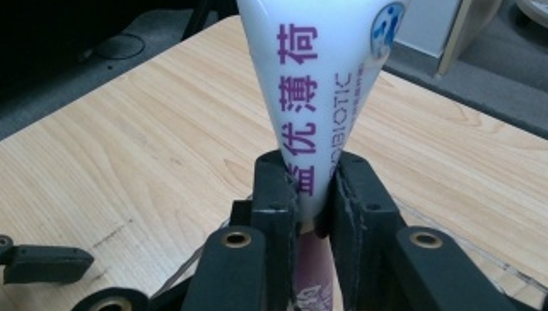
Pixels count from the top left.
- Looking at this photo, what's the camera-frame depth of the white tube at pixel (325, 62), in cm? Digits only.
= 7.4
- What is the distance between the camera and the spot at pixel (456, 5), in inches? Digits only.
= 45.8
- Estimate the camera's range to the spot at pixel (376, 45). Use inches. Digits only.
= 2.9
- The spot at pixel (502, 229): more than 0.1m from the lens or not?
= Yes.
